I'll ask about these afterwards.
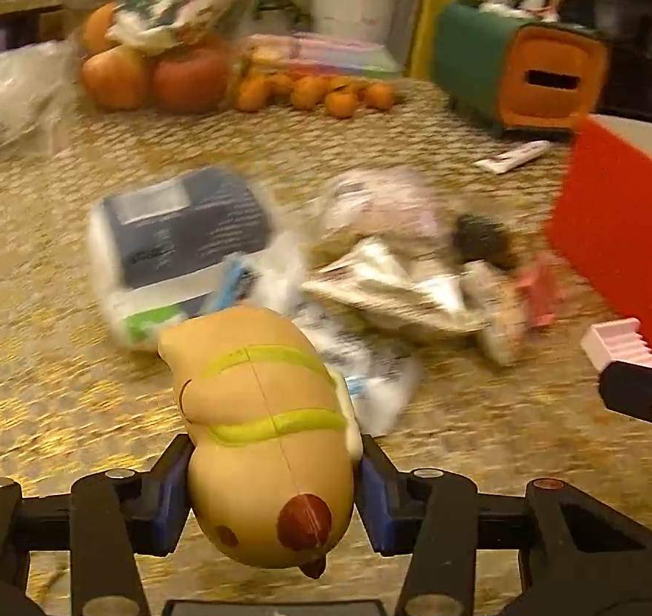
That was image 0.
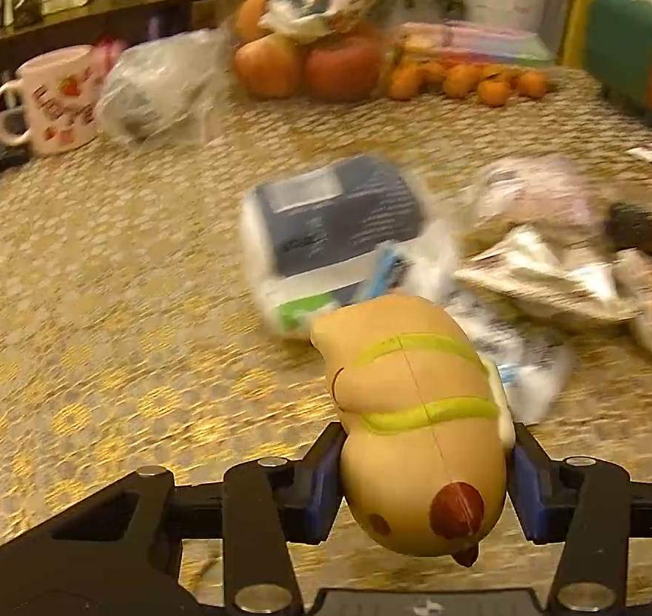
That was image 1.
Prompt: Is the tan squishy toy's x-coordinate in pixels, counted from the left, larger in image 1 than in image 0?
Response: Yes

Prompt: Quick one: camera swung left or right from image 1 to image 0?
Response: Right

